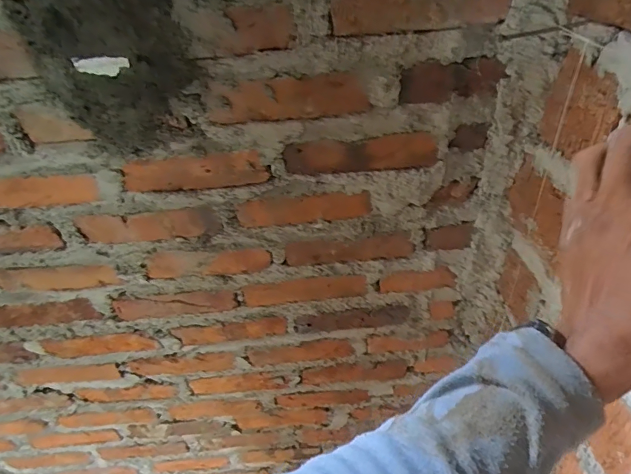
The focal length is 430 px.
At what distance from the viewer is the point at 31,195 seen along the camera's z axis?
1.966ft

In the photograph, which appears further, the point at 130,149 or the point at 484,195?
the point at 484,195

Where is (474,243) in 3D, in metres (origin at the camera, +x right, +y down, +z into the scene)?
(0.248, 0.010, 0.665)

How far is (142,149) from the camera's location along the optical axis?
0.54m

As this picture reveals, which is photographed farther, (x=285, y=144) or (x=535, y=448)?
(x=285, y=144)

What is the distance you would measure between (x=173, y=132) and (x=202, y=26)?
0.430 ft

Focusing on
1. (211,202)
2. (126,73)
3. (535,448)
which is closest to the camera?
(535,448)

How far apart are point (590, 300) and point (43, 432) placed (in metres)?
1.11

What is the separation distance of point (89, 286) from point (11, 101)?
0.966 ft

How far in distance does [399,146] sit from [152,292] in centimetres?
45.3

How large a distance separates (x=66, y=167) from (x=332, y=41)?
0.38 m

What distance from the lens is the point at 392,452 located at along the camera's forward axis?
0.23m

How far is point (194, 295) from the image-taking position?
70.7 cm

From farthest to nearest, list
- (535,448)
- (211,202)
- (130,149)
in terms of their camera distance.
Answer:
(211,202), (130,149), (535,448)

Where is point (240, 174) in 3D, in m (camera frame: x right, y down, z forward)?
(-0.100, -0.084, 0.571)

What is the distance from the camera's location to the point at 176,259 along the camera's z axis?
2.149 ft

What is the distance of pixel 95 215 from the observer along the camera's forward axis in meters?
0.61

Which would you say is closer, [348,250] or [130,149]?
[130,149]

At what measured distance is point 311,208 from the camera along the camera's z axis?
2.023ft

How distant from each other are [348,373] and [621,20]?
713mm

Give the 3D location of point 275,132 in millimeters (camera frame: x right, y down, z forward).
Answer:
(-50, -132, 540)

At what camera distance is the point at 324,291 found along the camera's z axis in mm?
715

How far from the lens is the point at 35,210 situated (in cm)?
59.5
